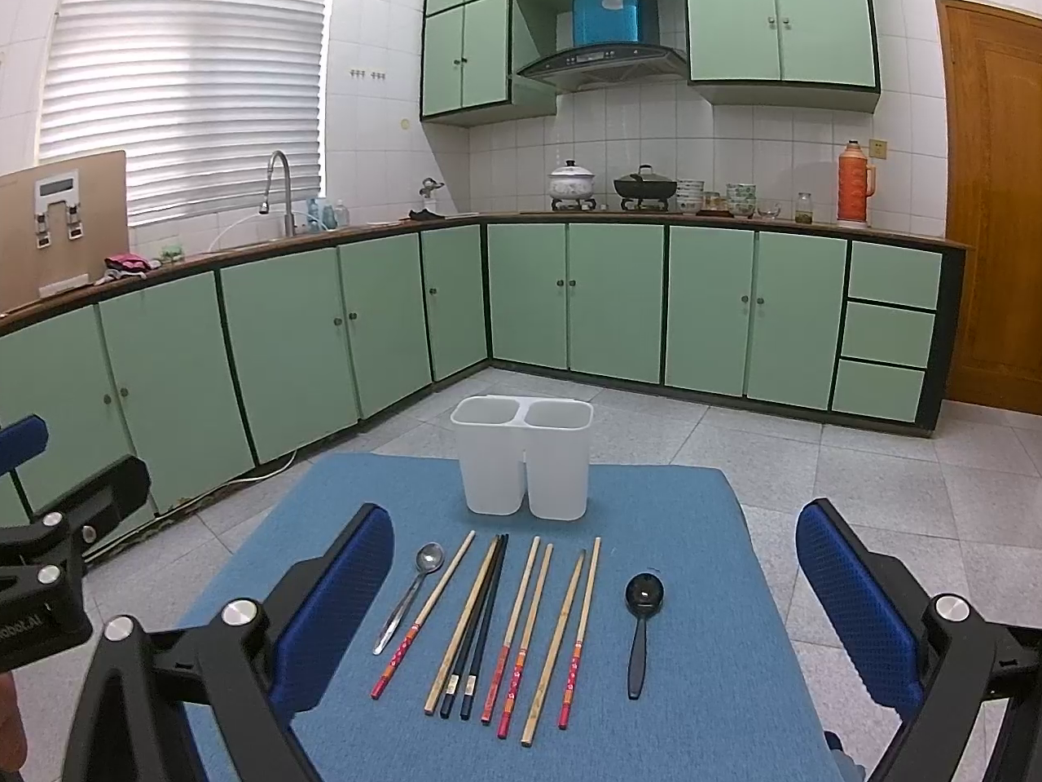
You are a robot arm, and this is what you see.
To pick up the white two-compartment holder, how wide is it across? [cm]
14.4 centimetres.

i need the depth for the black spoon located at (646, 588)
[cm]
42.7 centimetres.

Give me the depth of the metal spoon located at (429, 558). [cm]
46.9 centimetres.

